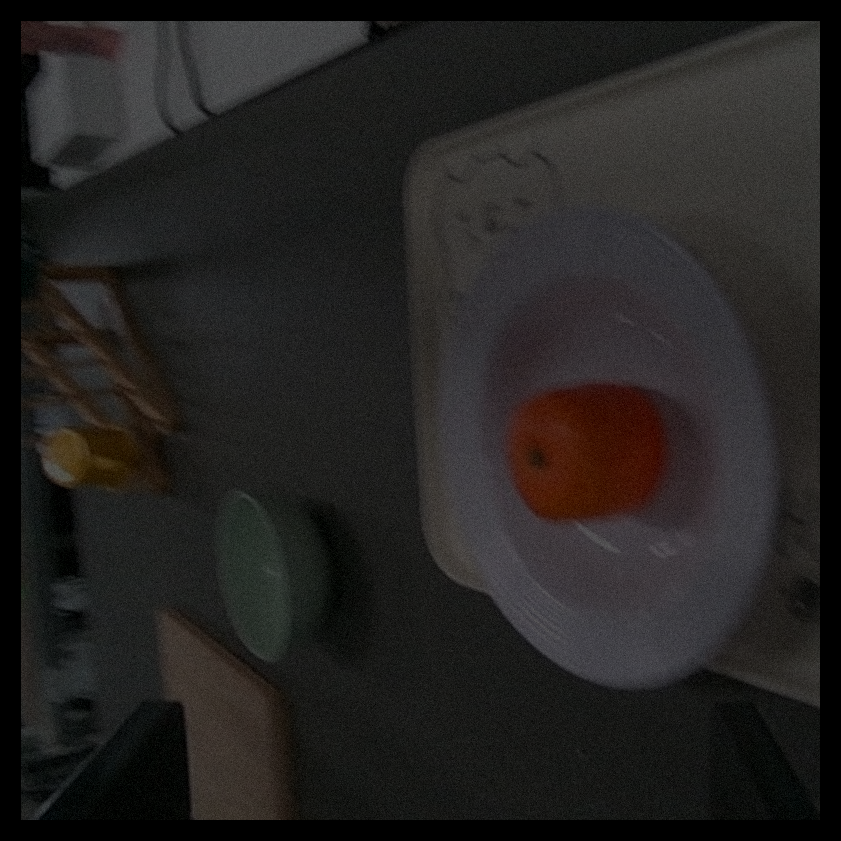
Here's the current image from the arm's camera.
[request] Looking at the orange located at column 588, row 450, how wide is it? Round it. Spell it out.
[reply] seven centimetres
